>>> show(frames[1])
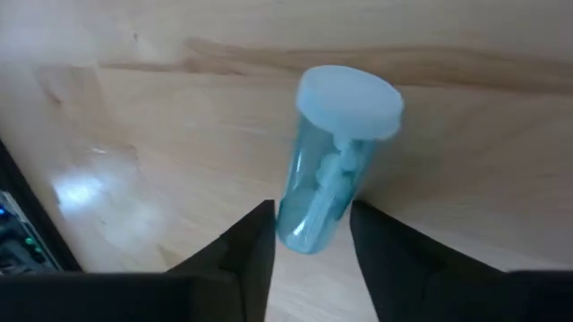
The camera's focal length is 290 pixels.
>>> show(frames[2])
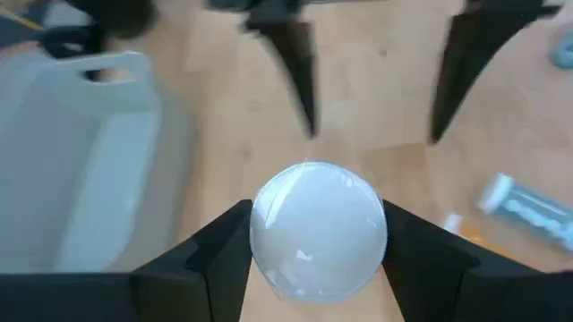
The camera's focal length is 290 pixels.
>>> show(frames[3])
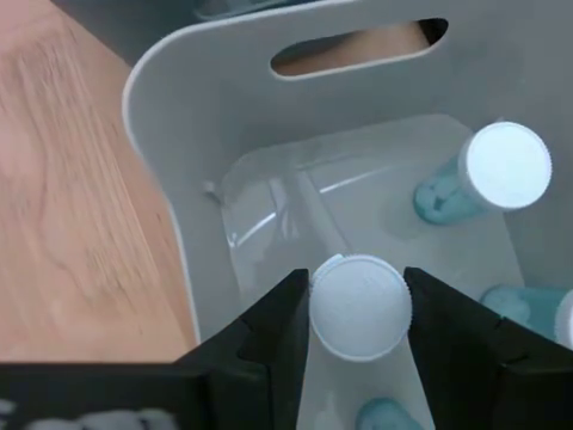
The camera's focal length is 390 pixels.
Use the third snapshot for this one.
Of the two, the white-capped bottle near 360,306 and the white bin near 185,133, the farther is the white bin.
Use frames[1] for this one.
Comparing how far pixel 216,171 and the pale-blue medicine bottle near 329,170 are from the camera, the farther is pixel 216,171.
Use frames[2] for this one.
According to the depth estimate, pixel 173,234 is 25 cm from the camera.
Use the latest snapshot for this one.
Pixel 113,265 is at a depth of 17 cm.
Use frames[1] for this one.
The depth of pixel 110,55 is 14 cm.
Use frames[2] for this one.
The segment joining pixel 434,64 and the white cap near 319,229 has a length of 21 cm.
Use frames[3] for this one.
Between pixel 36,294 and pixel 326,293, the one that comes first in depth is pixel 326,293.
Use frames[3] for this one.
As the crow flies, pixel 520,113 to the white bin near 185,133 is 12 cm.
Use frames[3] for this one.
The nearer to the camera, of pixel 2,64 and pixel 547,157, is pixel 547,157.
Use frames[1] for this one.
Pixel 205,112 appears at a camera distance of 12 cm.
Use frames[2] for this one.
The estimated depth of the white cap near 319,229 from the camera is 9 cm.
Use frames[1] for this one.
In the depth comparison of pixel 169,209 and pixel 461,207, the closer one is pixel 461,207.
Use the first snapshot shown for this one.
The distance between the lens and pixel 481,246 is 8 cm.
